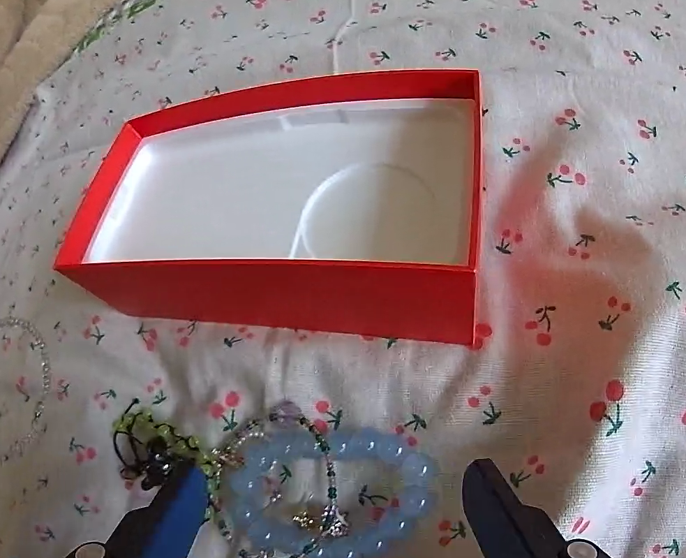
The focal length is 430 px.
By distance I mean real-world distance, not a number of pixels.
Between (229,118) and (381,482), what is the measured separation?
0.175m

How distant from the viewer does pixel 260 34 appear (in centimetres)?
30.1

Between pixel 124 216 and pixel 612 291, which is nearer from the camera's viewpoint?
pixel 612 291

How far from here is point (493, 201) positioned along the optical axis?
186 mm

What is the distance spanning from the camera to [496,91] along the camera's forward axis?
20.3 cm

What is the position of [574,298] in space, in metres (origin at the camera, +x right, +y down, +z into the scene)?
(0.088, 0.004, 0.147)

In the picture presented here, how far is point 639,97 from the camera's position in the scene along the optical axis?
18.2 cm

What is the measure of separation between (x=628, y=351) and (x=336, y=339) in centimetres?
11.0

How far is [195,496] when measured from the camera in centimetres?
9.2

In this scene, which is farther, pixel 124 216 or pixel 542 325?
pixel 124 216

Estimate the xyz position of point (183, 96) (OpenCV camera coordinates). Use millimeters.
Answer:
(-112, -137, 279)

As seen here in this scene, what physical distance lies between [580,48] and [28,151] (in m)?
0.542

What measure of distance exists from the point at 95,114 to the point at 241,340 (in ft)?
0.874

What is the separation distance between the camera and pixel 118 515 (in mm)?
161

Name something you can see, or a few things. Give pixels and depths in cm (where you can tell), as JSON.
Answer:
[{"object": "pale blue bead bracelet", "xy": [333, 492]}, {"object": "cherry-print bedspread", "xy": [682, 213], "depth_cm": 14.7}, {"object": "red box", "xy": [292, 290], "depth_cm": 14.3}]

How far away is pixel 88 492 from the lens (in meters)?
0.169

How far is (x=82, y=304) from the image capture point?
0.215 m

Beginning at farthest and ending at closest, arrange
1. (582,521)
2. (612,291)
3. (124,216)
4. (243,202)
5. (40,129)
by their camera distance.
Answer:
(40,129) → (124,216) → (243,202) → (612,291) → (582,521)
